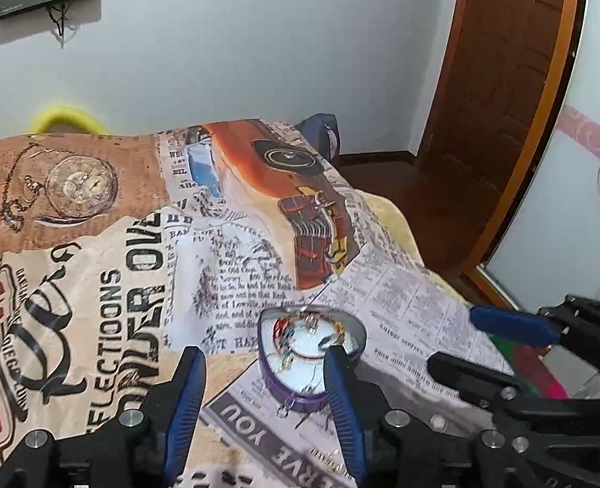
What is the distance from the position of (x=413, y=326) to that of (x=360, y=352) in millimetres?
87

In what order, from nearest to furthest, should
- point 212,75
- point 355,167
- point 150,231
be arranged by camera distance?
point 150,231 < point 212,75 < point 355,167

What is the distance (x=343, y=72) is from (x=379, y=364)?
162.8 cm

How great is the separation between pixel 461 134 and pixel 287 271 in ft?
6.169

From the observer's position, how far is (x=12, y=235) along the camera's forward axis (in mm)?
353

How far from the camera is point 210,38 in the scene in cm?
113.0

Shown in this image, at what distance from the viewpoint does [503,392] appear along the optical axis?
0.108 metres

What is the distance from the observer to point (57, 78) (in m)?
0.881

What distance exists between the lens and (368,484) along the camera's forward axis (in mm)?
63

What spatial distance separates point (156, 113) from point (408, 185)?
1.471 meters

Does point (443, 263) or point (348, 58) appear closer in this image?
point (443, 263)

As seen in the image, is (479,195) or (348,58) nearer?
(348,58)

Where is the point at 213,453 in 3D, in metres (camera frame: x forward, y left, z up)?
(0.207, 0.062, -0.156)

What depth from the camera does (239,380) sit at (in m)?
0.273

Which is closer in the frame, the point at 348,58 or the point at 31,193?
the point at 31,193

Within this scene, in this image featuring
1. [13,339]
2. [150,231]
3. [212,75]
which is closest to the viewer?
[13,339]

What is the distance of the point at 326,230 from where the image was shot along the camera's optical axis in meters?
0.462

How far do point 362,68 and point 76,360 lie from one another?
71.58 inches

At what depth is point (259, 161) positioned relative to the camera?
2.177 ft

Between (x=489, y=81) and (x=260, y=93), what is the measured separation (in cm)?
128.8

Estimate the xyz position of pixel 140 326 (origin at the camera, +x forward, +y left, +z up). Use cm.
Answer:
(27.4, 14.6, -7.4)

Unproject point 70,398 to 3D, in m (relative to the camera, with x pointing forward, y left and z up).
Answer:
(0.199, 0.183, -0.122)

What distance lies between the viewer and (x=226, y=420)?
23.8 centimetres
